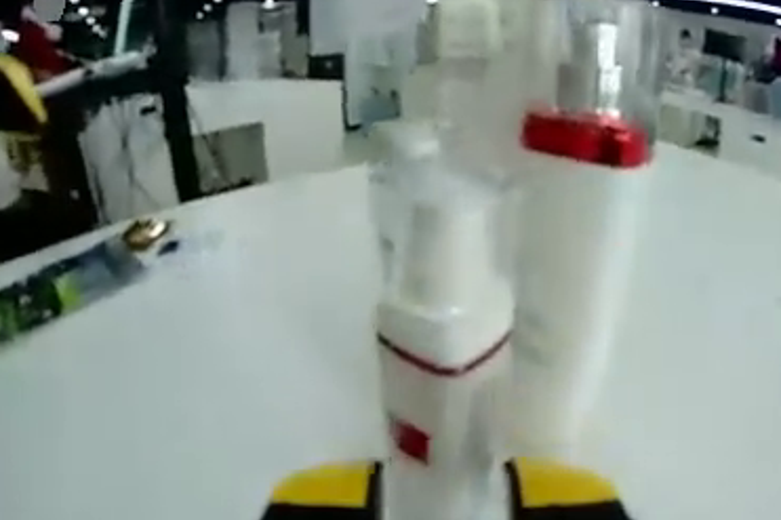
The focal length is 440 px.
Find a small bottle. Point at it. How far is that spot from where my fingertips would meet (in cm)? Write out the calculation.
Where the fingertips would meet: pixel (481, 446), depth ≈ 12.8 cm
Small bottle: pixel (445, 314), depth ≈ 8.9 cm
Ahead = object depth - fingertip depth = 8.9 - 12.8 = -3.9 cm
Right of the fingertips ≈ -1.1 cm
Down from the fingertips ≈ -4.6 cm
Straight-line distance = √(ahead² + right² + down²) = √((-3.9)² + (-1.1)² + (-4.6)²) = 6.1 cm
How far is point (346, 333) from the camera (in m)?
0.243
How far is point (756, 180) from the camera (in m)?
0.619
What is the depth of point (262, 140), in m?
1.752
